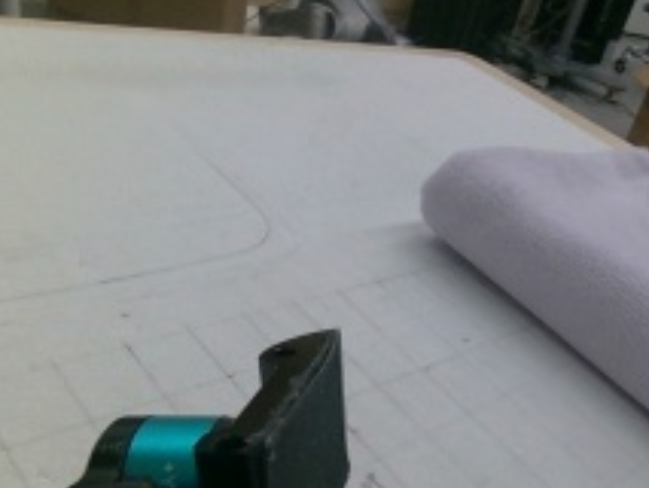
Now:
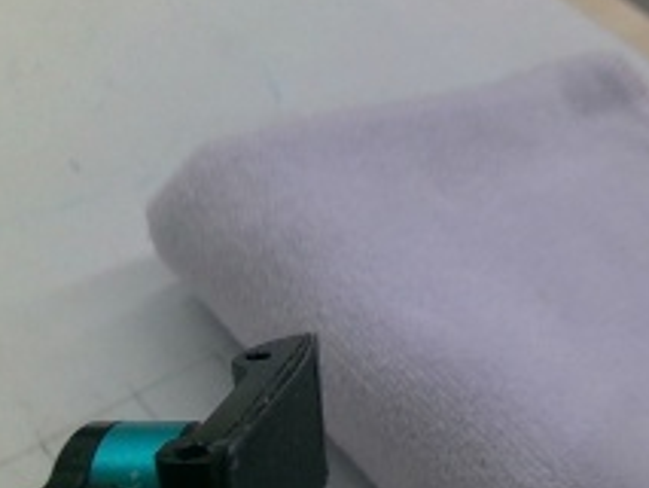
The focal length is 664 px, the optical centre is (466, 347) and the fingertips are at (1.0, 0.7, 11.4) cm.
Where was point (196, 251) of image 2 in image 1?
[454, 198]
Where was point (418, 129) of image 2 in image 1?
[550, 161]
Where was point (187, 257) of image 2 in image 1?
[447, 204]
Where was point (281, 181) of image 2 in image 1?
[495, 167]
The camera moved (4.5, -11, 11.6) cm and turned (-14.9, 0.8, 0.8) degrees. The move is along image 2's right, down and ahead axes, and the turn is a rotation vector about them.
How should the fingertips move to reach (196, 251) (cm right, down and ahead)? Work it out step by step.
Match in image 1: (454, 198)
Lens distortion: small
Without the rotation = (454, 198) rotated by (14.9, -0.8, -0.8) degrees = (439, 1)
Disparity in y = 1 − 251 = -250 px
Pixels from centre = 1 − 347 = -346 px
Depth = (focal length × move down − pixels from centre × move ahead) ÷ disparity = (664 × (-11) − (-346) × 11.6) ÷ (-250) = (-7304 − (-4013.6)) ÷ (-250) = -3290.4 ÷ (-250) = 13.2 cm
Right of the camera = (x − centre x) × depth ÷ focal length = (196 − 466) × 13.2 ÷ 664 = -5.4 cm
Down from the camera = (y − centre y) × depth ÷ focal length = (251 − 347) × 13.2 ÷ 664 = -1.9 cm
From the fingertips = (right, down, depth) − fingertips = (-5.4, -1.9, 13.2) − (1.0, 0.7, 11.4) = (-6.4, -2.6, 1.8) cm
Would the fingertips close on that exact spot? no
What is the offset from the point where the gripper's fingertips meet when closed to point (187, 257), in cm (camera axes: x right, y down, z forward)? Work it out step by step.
Match in image 1: (447, 204)
Lens distortion: small
Without the rotation = (447, 204) rotated by (14.9, -0.8, -0.8) degrees = (432, 8)
Disparity in y = 8 − 257 = -249 px
Pixels from centre = 8 − 347 = -339 px
Depth = (focal length × move down − pixels from centre × move ahead) ÷ disparity = (664 × (-11) − (-339) × 11.6) ÷ (-249) = (-7304 − (-3932.4)) ÷ (-249) = -3371.6 ÷ (-249) = 13.5 cm
Right of the camera = (x − centre x) × depth ÷ focal length = (187 − 466) × 13.5 ÷ 664 = -5.7 cm
Down from the camera = (y − centre y) × depth ÷ focal length = (257 − 347) × 13.5 ÷ 664 = -1.8 cm
From the fingertips = (right, down, depth) − fingertips = (-5.7, -1.8, 13.5) − (1.0, 0.7, 11.4) = (-6.7, -2.5, 2.1) cm
Would the fingertips close on that exact spot? no
